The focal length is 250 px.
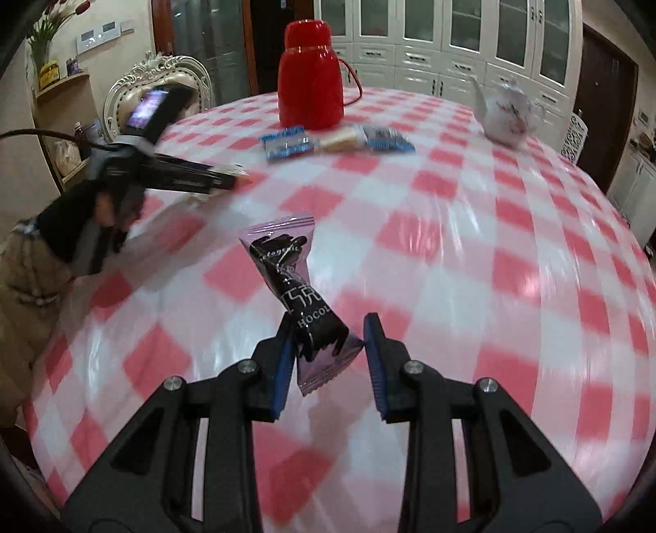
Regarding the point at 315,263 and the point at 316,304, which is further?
the point at 315,263

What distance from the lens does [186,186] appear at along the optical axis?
21.3 centimetres

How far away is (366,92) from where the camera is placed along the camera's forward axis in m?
0.766

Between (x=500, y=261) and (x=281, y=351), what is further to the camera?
(x=500, y=261)

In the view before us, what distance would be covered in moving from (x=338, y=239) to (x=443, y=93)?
2.135 m

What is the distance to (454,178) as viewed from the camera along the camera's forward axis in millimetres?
305

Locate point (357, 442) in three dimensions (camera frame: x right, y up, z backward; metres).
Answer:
(0.015, -0.104, -0.112)

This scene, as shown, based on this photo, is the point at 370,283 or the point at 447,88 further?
the point at 447,88

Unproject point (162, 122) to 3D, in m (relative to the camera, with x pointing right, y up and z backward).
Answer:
(-0.148, 0.117, -0.160)

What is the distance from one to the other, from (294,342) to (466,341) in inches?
4.81

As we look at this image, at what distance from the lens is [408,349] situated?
15.2cm

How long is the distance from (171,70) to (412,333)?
1.364 metres

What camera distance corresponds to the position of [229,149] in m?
0.407

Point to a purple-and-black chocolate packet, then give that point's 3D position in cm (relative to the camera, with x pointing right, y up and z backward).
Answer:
(299, 295), at (-1.3, -1.6, -10.2)

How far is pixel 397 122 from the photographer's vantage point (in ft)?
1.596

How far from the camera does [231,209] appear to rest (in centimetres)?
26.8

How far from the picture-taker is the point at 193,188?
222 mm

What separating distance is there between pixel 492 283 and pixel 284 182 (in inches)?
10.12
